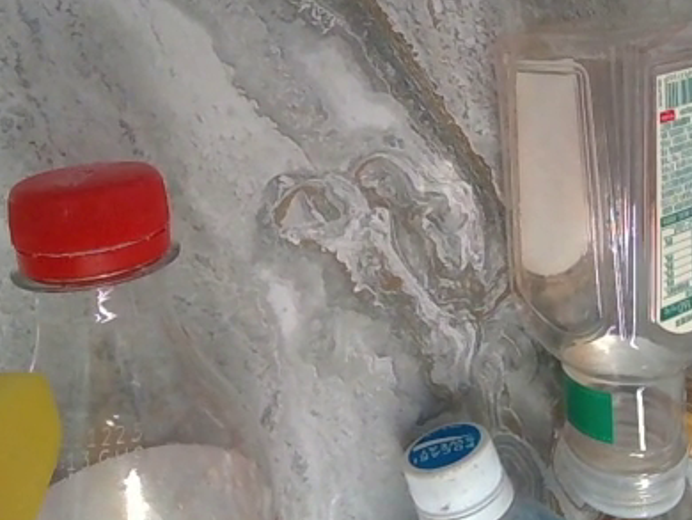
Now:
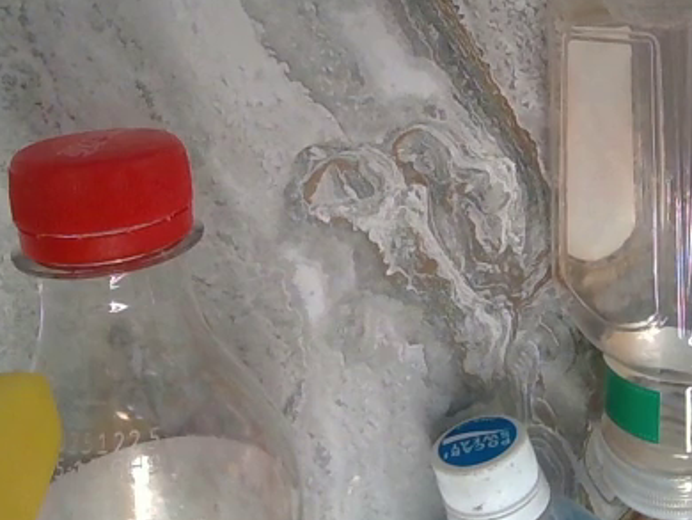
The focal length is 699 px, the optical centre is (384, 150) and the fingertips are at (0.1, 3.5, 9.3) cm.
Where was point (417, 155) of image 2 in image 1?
[379, 181]
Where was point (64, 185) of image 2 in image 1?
[57, 210]
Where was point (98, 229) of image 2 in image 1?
[87, 248]
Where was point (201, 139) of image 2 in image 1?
[179, 171]
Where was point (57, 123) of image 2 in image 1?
[49, 159]
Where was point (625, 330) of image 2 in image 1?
[581, 340]
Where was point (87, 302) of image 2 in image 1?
[78, 315]
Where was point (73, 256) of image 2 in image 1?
[65, 272]
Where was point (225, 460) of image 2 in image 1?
[207, 465]
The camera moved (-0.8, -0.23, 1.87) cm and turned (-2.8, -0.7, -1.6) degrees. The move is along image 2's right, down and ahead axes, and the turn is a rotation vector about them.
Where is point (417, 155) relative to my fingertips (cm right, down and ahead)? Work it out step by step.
Same point in image 1: (379, 181)
Lens distortion: small
Without the rotation = (379, 181) rotated by (2.8, 0.7, 1.6) degrees = (387, 147)
Shift in x = 387 - 417 = -30 px
Pixels from centre = 387 - 384 = 3 px
Depth = (focal length × move right - pixels from centre × move ahead) / shift = (699 × (-0.8) - 3 × 1.87) / (-30) = (-559.2 - 5.61) / (-30) = -564.81 / (-30) = 18.8 cm
Right of the camera = (x - centre x) × depth / focal length = (417 - 384) × 18.8 / 699 = 0.9 cm
Down from the camera = (y - centre y) × depth / focal length = (155 - 150) × 18.8 / 699 = 0.1 cm
Offset = (right, down, depth) - fingertips = (0.9, 0.1, 18.8) - (0.1, 3.5, 9.3) = (0.8, -3.4, 9.5) cm
Between the fingers? no
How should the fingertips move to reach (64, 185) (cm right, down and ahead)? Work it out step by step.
Same point in image 1: (57, 210)
Lens distortion: small
Without the rotation = (57, 210) rotated by (2.8, 0.7, 1.6) degrees = (67, 167)
Shift in y = 167 - 185 = -18 px
Pixels from centre = 167 - 150 = 17 px
Depth = (focal length × move down - pixels from centre × move ahead) / shift = (699 × (-0.23) - 17 × 1.87) / (-18) = (-160.77 - 31.79) / (-18) = -192.56 / (-18) = 10.7 cm
Right of the camera = (x - centre x) × depth / focal length = (64 - 384) × 10.7 / 699 = -4.9 cm
Down from the camera = (y - centre y) × depth / focal length = (185 - 150) × 10.7 / 699 = 0.5 cm
Offset = (right, down, depth) - fingertips = (-4.9, 0.5, 10.7) - (0.1, 3.5, 9.3) = (-5.0, -3.0, 1.4) cm
Between the fingers? no
